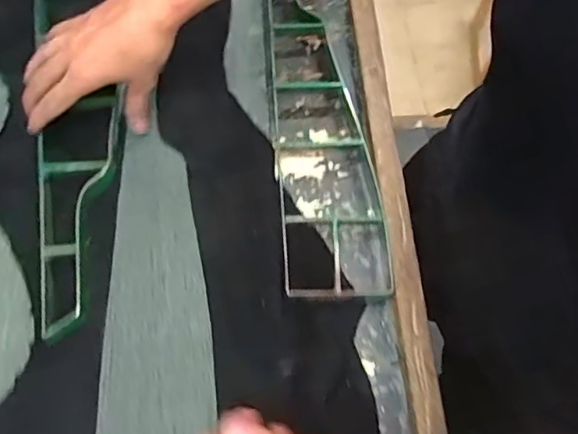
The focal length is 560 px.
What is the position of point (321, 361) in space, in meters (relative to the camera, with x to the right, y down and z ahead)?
(0.032, 0.134, 0.537)

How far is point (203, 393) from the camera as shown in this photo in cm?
51.9

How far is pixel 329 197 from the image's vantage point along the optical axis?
60.2 centimetres

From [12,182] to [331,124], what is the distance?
1.096 feet

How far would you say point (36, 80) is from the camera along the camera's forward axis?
1.745ft

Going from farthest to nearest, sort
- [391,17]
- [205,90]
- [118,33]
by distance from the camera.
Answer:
[391,17], [205,90], [118,33]

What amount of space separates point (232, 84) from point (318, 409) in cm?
34.8

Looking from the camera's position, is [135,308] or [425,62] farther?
[425,62]

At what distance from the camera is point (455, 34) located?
6.200 feet

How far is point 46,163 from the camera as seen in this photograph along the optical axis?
53.5 cm

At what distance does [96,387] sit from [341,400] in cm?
21.8

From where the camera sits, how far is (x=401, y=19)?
1859 millimetres

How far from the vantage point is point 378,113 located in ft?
1.96

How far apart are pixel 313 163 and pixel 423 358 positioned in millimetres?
233

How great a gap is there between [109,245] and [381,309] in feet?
0.88

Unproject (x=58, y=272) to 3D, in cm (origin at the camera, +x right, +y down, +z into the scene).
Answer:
(-20.3, 4.8, 51.4)

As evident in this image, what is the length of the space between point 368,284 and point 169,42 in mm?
299

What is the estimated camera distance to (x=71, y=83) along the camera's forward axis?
0.50 m

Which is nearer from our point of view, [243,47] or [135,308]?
[135,308]

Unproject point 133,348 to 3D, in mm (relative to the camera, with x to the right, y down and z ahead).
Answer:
(-140, 117, 526)

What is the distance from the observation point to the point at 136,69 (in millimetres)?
511

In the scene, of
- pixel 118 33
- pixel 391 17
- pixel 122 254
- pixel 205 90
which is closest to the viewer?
pixel 118 33
